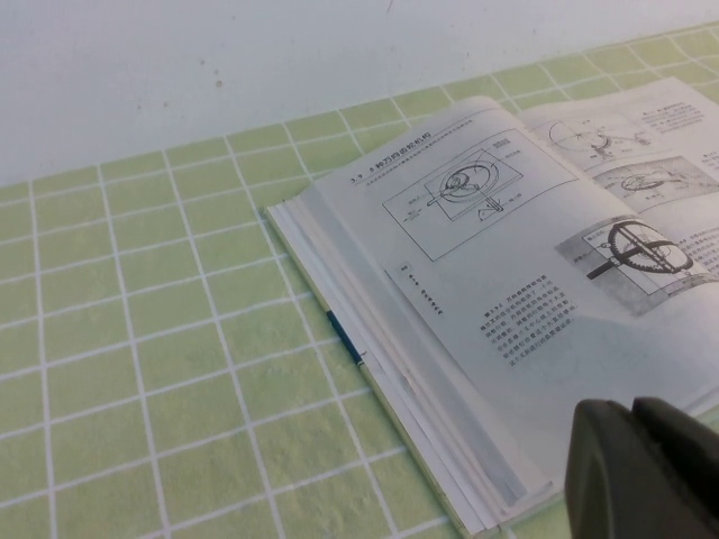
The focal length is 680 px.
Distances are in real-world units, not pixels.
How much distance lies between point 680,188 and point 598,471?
425mm

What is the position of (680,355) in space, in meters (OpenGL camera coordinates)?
(0.155, -0.036, -0.326)

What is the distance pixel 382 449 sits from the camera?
1.097 feet

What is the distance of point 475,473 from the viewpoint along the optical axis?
32.0 cm

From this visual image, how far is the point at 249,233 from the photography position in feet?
1.487

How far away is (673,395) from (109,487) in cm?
26.5

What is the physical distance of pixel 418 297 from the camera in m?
0.392

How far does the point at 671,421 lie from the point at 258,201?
0.401m

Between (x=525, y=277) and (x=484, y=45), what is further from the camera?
(x=484, y=45)

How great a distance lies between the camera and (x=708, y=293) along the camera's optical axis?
1.134 ft

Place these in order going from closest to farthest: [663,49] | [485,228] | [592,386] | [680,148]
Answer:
1. [592,386]
2. [485,228]
3. [680,148]
4. [663,49]

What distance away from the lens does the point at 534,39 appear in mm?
611

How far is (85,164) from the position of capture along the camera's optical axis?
503 mm

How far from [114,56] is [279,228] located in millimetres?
161

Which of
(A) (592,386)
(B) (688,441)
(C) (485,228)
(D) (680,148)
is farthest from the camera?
(D) (680,148)

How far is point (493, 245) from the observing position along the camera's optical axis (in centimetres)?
39.7

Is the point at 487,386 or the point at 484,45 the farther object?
the point at 484,45

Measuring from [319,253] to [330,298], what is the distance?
0.039 metres

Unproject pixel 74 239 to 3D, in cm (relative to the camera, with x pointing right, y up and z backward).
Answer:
(-18.3, 2.6, -44.6)

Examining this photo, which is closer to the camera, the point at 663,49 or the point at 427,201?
the point at 427,201

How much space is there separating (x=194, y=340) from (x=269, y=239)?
9.4 centimetres

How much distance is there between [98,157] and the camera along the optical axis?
1.651ft

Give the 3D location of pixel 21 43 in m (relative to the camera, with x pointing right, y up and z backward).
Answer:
(-0.210, 0.149, -0.430)
